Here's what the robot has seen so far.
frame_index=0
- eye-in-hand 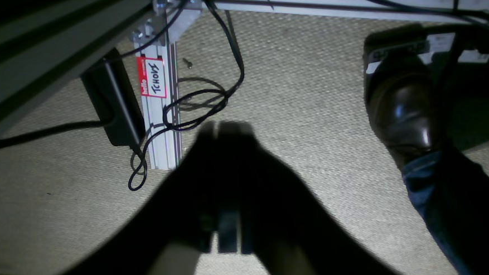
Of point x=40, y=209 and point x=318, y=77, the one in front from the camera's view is point x=318, y=77.
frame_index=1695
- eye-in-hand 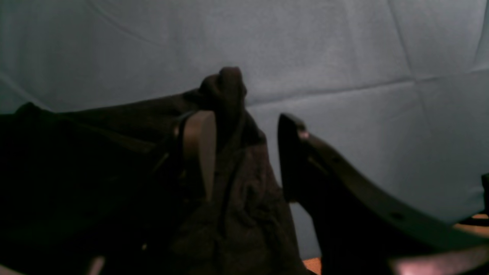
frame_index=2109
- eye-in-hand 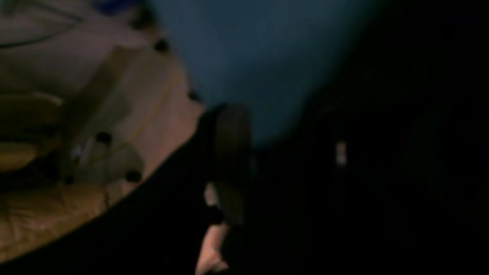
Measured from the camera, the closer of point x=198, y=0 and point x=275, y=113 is point x=275, y=113.
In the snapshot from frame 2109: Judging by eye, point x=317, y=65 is 19.1 cm from the camera.
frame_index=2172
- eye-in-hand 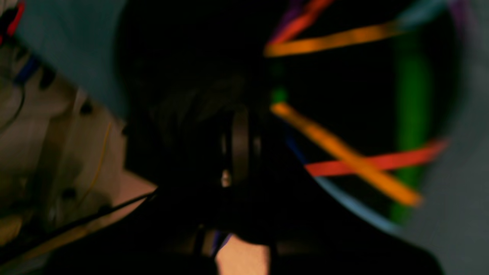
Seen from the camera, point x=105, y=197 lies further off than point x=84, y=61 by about 96.3 cm.
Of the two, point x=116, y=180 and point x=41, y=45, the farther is point x=116, y=180.
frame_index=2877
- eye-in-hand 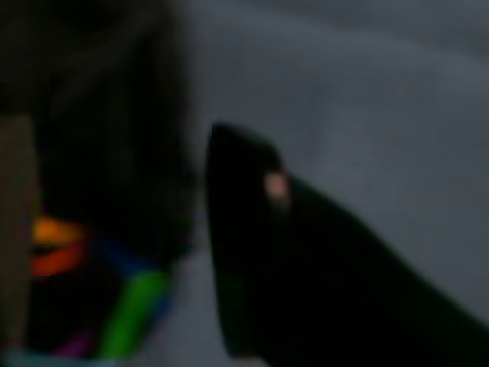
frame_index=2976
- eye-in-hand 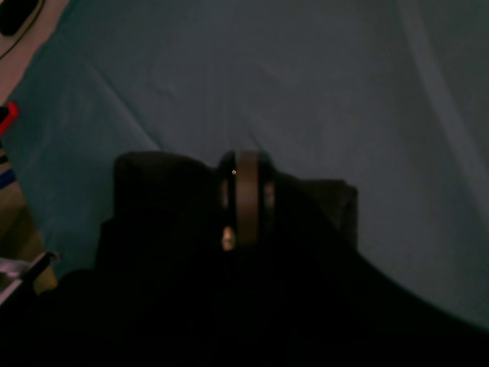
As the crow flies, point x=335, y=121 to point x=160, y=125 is 16.7 cm.
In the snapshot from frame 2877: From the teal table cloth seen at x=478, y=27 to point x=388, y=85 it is 3.5 cm.
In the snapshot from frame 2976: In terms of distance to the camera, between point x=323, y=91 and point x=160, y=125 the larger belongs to point x=160, y=125.
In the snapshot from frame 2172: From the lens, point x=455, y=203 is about 13.1 cm away.
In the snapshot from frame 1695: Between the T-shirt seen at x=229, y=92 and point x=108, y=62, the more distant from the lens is point x=108, y=62.
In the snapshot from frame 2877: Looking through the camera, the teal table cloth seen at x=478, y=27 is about 21.0 cm away.
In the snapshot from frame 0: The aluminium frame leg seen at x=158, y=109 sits 66.4 cm from the camera.
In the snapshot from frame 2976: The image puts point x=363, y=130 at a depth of 17.8 cm.
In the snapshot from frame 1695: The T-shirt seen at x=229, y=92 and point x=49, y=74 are 21.2 cm apart.
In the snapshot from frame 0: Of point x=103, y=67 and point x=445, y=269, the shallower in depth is point x=103, y=67.
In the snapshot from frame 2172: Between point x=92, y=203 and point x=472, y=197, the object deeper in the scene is point x=92, y=203.
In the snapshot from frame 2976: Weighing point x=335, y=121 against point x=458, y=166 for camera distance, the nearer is point x=458, y=166.
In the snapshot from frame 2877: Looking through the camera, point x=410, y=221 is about 20.3 cm away.
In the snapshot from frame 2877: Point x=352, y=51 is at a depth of 20.7 cm.
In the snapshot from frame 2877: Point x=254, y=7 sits 20.8 cm from the camera.
